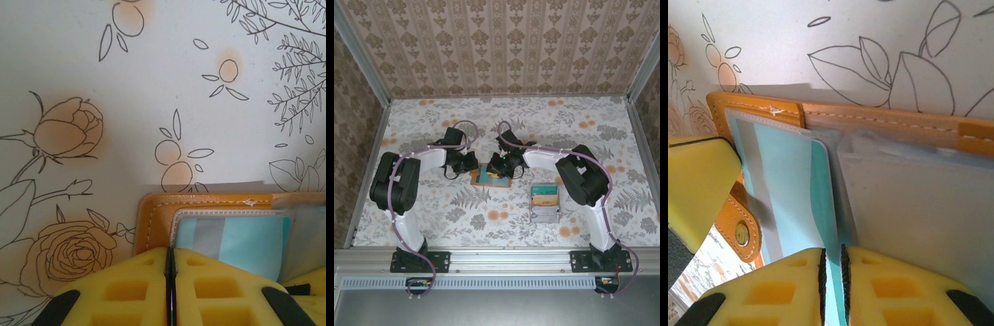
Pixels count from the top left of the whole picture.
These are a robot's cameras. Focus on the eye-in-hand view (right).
lateral and vertical end effector move to the holder near (x=886, y=115) (metres; use signs: + is right and down)	(0.012, -0.051)
